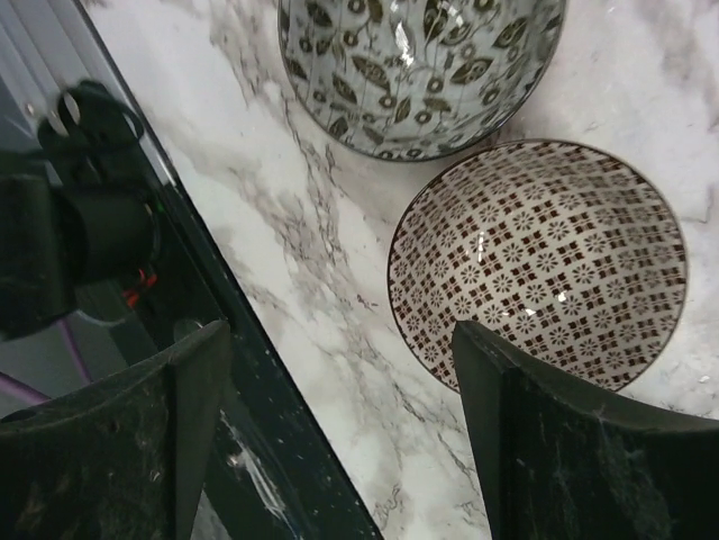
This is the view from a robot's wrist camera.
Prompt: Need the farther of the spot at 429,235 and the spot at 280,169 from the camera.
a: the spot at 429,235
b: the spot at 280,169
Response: b: the spot at 280,169

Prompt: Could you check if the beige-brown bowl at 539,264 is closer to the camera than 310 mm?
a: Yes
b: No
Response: a: Yes

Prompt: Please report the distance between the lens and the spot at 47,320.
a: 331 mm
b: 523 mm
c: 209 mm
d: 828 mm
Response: c: 209 mm

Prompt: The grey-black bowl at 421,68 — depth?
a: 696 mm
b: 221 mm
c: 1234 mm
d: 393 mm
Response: b: 221 mm

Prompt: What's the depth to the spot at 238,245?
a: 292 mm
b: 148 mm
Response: a: 292 mm

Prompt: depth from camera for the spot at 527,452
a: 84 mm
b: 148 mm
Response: a: 84 mm

